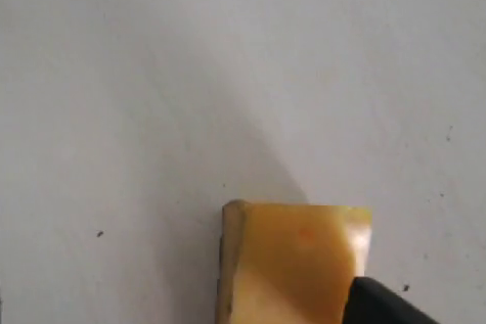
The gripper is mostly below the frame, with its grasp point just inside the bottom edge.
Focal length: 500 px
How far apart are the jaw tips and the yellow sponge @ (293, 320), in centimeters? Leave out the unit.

2.9

